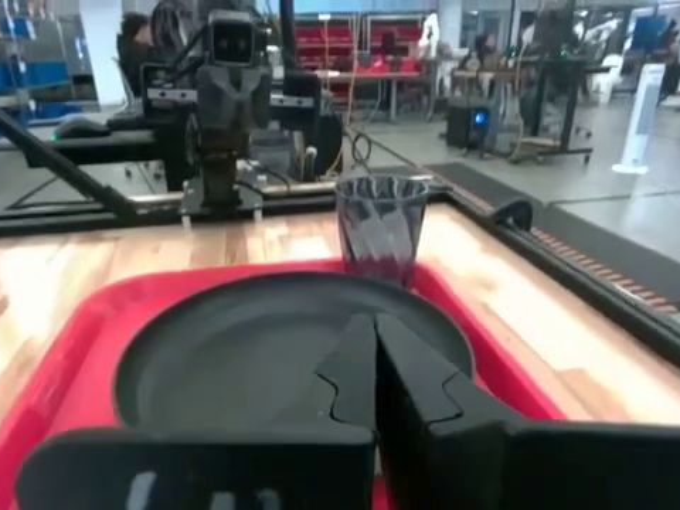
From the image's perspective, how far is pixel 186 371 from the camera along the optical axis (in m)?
0.34

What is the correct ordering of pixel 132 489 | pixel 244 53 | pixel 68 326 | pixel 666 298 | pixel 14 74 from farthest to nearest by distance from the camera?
pixel 14 74 > pixel 666 298 > pixel 244 53 > pixel 68 326 > pixel 132 489

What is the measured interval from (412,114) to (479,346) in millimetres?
4625

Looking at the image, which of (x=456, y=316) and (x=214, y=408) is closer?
(x=214, y=408)

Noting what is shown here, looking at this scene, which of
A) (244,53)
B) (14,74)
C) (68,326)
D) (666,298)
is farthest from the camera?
(14,74)

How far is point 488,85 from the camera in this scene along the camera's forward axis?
429.2cm

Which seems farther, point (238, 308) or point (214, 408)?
point (238, 308)

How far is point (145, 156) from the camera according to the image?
41.45 inches

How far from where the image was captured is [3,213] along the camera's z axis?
654 millimetres

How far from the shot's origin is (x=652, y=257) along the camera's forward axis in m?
2.49

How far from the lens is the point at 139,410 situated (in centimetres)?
29.3

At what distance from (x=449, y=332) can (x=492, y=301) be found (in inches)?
4.90

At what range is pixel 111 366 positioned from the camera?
365 mm

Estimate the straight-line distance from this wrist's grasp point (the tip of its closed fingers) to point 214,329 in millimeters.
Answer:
299

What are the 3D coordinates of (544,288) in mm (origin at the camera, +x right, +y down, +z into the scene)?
(205, 34, 472)

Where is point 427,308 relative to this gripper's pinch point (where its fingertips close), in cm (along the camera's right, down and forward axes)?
(6.5, 2.3, 27.0)

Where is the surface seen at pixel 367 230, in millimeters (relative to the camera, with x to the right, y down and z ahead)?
(25, -23, 433)

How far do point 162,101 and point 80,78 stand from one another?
4.48 meters

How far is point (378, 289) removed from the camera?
413mm

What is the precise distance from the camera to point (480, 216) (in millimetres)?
626

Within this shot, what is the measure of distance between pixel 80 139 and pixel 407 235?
867 millimetres

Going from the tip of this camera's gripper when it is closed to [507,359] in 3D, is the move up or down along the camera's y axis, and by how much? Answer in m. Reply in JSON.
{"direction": "down", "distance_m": 0.053}

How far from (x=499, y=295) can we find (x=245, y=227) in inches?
14.34

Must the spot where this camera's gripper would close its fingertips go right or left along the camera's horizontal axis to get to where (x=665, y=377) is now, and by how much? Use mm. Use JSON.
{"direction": "right", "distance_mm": 233}

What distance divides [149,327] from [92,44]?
4643 mm

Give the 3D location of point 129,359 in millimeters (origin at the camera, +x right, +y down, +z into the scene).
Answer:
(-150, 74, 320)
